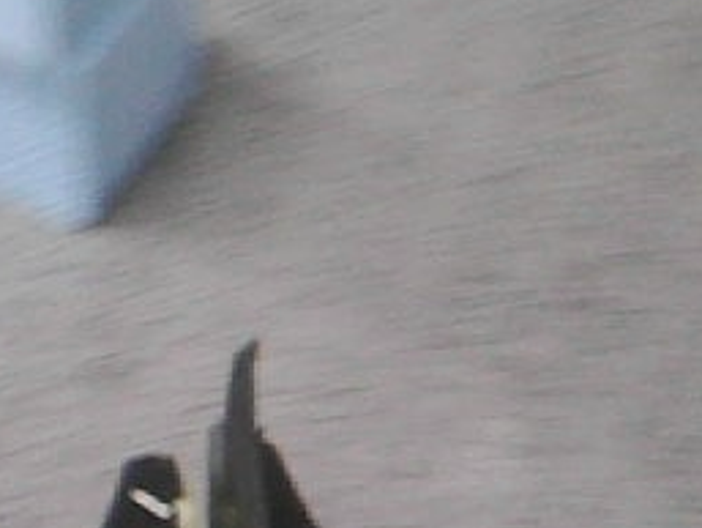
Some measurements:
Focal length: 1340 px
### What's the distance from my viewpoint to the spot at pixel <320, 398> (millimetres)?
338 millimetres

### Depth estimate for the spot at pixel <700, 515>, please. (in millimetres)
330 millimetres

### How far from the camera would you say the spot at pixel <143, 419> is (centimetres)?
32.9 centimetres

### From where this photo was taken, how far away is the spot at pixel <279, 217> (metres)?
0.373 metres

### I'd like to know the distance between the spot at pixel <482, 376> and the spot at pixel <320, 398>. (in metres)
0.041 metres

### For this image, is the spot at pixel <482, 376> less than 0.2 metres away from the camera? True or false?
false

